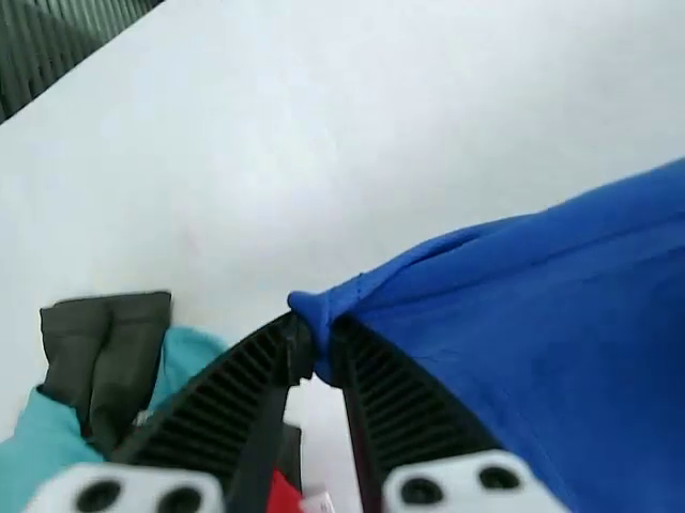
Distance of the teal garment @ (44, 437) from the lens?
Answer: 28.8 cm
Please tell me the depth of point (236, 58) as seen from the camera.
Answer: 31.7 cm
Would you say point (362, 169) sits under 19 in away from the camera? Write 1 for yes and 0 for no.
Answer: 1
